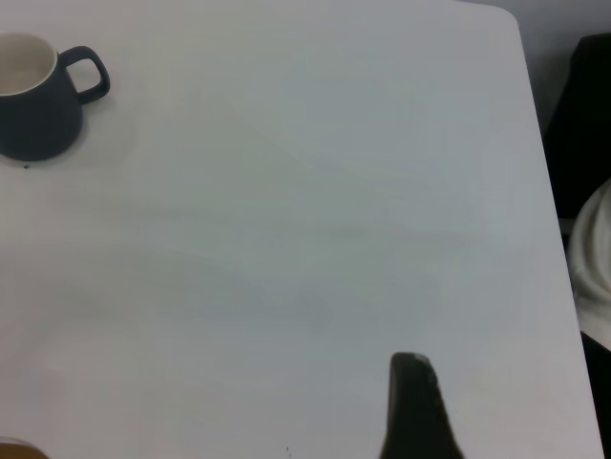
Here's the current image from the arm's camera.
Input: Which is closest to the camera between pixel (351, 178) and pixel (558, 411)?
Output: pixel (558, 411)
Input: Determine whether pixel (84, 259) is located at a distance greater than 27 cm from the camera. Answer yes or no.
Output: yes
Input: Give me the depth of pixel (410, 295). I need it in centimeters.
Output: 50.7
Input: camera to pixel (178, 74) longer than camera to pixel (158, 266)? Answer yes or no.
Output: yes
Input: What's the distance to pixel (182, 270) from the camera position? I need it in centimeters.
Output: 49.9
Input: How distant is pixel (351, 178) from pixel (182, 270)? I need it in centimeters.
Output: 18.6
